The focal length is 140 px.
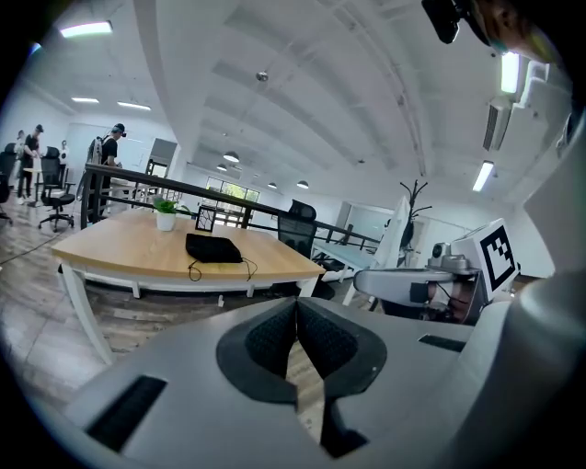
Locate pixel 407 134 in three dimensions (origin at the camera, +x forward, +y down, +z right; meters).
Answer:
(2.183, -2.269, 2.602)

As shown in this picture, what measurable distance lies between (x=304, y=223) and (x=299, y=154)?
180.54 inches

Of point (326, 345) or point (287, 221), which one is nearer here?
point (326, 345)

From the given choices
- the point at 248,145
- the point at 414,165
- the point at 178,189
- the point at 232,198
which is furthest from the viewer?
the point at 248,145

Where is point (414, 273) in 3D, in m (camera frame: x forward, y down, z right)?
(0.111, 0.040, 0.123)

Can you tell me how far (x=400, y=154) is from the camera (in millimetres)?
2969

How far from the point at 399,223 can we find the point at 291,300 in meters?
1.279

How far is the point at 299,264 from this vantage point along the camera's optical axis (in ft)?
2.543

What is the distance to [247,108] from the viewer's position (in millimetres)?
2913

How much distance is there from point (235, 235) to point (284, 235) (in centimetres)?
49.5

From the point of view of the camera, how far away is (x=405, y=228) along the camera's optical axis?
1072mm

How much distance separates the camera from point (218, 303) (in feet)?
3.914

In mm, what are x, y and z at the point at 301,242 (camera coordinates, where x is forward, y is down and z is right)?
(1429, 81, 86)

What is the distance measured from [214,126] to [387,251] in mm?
5750

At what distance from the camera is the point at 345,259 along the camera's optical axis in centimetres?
138.3

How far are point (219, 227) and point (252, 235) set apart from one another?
0.878 ft

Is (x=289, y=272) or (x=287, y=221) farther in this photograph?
(x=287, y=221)

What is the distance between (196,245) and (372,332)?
67.3 centimetres

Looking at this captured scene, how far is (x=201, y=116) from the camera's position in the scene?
2.948 meters

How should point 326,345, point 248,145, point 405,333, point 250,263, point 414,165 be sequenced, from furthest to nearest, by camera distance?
1. point 248,145
2. point 414,165
3. point 250,263
4. point 326,345
5. point 405,333

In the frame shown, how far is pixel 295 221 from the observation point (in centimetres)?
137.6

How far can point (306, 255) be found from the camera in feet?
4.827
